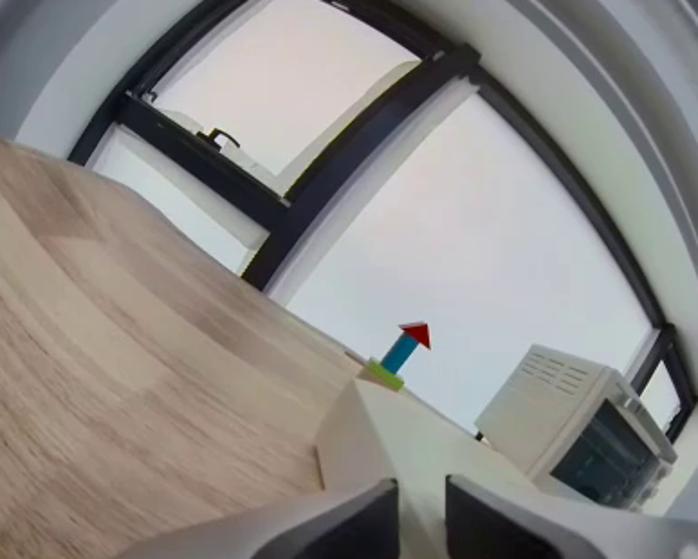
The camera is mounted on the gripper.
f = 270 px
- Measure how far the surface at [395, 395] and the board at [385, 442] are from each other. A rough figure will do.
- 7 centimeters
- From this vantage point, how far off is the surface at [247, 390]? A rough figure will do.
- 20 centimeters
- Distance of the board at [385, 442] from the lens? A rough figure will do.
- 12 centimeters
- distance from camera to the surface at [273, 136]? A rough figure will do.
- 93 centimeters
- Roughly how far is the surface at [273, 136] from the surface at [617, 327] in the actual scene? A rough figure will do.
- 166 centimeters
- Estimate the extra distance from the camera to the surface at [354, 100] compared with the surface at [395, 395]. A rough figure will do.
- 74 centimeters
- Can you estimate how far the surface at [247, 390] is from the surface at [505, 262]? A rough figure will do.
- 96 centimeters
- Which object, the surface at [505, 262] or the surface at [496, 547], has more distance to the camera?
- The surface at [505, 262]
